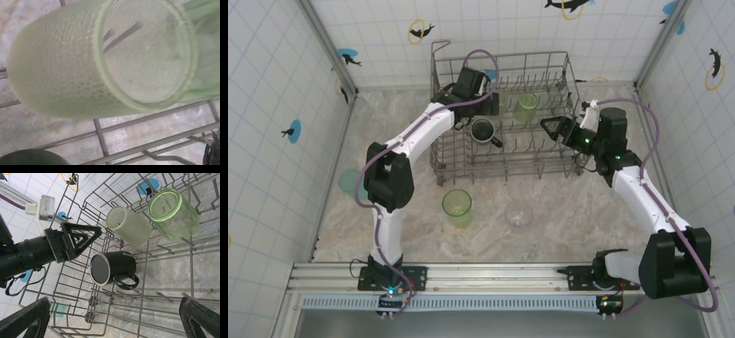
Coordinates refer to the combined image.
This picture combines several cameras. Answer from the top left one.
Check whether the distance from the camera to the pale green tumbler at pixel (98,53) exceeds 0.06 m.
yes
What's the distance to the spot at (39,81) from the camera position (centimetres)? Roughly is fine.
It's about 16 cm away.
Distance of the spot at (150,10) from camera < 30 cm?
yes
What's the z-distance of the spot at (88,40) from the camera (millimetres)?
About 124 mm from the camera.
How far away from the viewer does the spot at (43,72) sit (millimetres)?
Approximately 157 mm.
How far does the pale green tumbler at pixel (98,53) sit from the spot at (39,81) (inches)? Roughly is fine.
Approximately 2 in.
